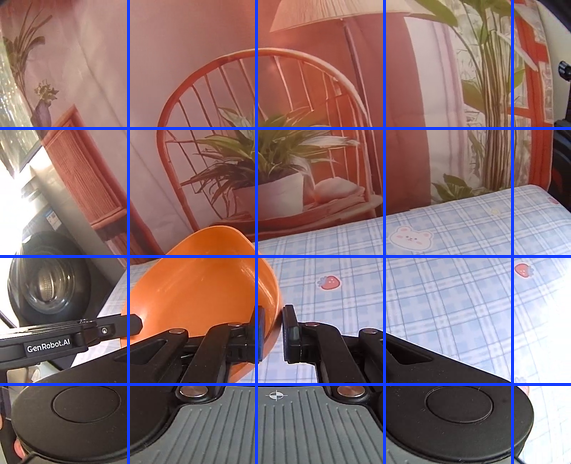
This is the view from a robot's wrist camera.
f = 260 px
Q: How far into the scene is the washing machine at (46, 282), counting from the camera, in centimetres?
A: I'd estimate 102.7 cm.
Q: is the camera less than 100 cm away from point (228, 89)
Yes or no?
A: yes
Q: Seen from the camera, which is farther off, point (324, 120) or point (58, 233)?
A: Point (58, 233).
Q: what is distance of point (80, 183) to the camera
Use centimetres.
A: Looks like 54.4 cm.
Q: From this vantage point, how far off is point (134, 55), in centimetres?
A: 35.2 cm from the camera.
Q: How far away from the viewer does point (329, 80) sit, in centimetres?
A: Depth: 38.0 cm.
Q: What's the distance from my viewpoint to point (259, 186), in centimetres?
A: Point (259, 186) sits about 52.6 cm away.
